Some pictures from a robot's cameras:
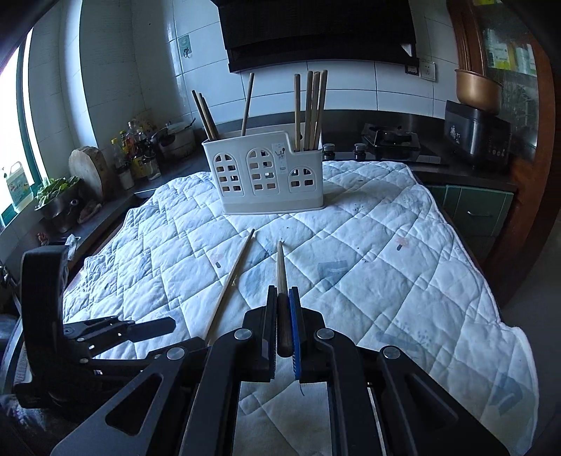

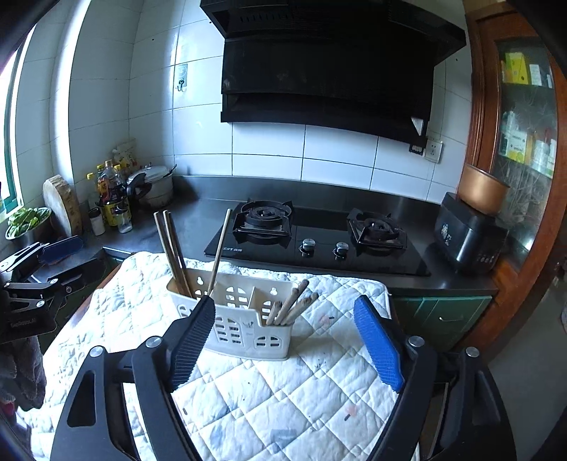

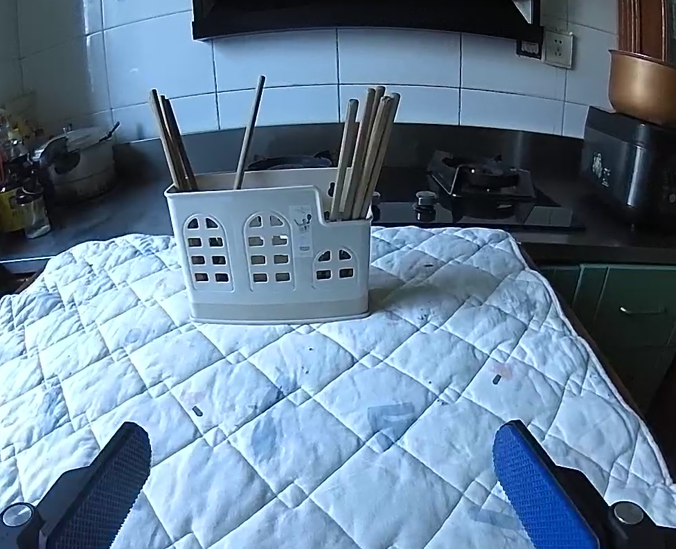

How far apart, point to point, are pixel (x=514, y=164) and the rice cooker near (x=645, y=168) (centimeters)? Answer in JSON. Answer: {"answer_cm": 45}
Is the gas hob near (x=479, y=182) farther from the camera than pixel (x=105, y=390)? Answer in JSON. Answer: {"answer": true}
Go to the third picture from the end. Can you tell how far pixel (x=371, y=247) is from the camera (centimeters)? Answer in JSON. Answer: {"answer_cm": 28}
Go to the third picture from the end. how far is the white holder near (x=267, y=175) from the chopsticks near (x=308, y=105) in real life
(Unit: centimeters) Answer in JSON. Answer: {"answer_cm": 14}
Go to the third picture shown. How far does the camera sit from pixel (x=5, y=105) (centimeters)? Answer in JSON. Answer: {"answer_cm": 89}
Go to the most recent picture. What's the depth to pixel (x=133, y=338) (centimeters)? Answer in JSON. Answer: {"answer_cm": 41}
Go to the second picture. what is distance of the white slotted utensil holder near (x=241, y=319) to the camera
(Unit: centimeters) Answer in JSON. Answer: {"answer_cm": 28}
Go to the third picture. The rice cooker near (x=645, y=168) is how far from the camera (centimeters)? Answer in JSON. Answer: {"answer_cm": 69}
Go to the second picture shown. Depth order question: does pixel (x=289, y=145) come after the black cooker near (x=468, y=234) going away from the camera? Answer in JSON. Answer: {"answer": true}
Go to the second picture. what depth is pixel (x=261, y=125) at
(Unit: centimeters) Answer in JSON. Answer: {"answer_cm": 86}
